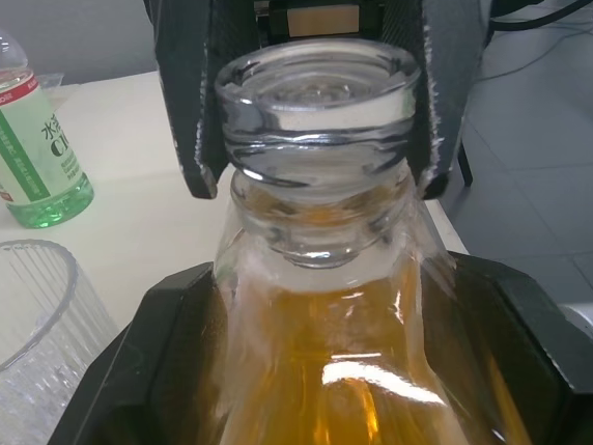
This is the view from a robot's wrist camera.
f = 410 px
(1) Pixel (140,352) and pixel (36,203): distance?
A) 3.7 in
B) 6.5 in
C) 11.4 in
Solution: C
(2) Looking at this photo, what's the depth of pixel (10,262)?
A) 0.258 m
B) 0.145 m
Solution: B
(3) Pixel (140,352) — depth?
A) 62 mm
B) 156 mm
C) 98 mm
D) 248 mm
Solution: A
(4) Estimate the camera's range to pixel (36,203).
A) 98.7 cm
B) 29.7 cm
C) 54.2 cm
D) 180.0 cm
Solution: B
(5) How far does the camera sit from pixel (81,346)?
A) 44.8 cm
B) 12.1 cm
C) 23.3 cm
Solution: B
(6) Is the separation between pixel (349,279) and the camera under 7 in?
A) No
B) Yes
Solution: B
